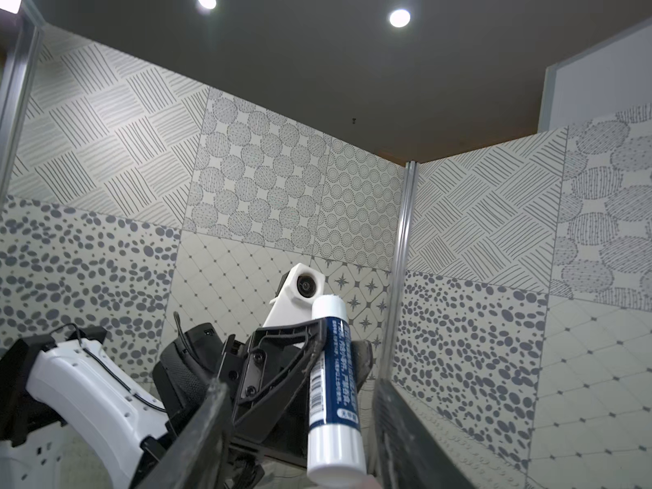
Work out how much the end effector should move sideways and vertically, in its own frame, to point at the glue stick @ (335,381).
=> 17 millimetres right, then 31 millimetres down
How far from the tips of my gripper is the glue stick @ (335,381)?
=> 46 millimetres
